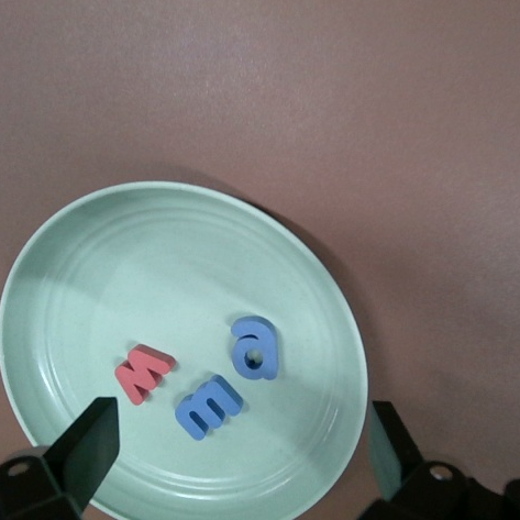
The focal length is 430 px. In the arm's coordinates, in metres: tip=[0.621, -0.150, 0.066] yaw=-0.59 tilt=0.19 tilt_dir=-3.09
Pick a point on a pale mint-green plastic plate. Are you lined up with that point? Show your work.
Pale mint-green plastic plate: at (156, 264)
Where the gripper would land: (269, 356)
Gap right in the image ≈ -0.063 m
Gap up in the image ≈ 0.047 m
Image right, in the arm's axes = (cos(yaw), sin(yaw)) = (cos(-0.59), sin(-0.59)) = (0.831, -0.556)
Image up, in the arm's axes = (-sin(yaw), cos(yaw)) = (0.556, 0.831)
Move = gap right × image right + gap up × image up = -0.063 × (0.831, -0.556) + 0.047 × (0.556, 0.831) = (-0.026, 0.074) m
New position = tip + move = (0.621, -0.150) + (-0.026, 0.074) = (0.595, -0.076) m
Length of the move = √((-0.026)² + 0.074²) = 0.078 m
Lined up (within 0.02 m)? 0.078 ≥ 0.02, so no
